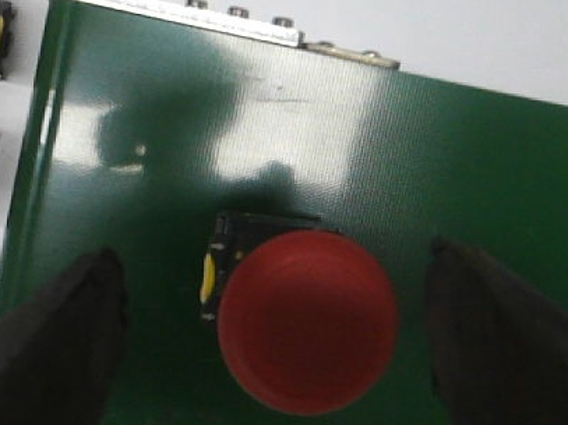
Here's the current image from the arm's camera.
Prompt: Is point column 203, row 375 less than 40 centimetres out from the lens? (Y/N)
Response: Y

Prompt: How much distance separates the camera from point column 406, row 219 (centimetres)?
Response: 22.5 centimetres

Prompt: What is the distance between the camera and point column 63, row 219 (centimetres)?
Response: 21.0 centimetres

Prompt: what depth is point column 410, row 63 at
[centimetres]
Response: 28.4 centimetres

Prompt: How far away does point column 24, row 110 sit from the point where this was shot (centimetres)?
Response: 26.8 centimetres

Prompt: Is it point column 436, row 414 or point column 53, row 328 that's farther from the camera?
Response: point column 436, row 414

